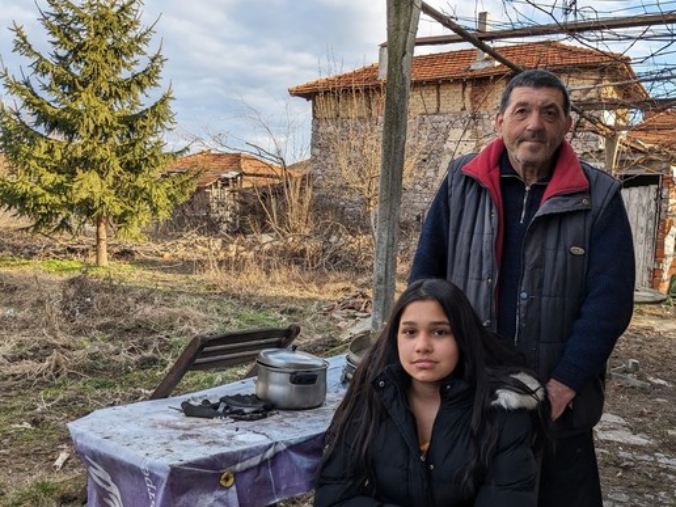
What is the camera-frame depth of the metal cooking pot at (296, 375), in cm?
254.5
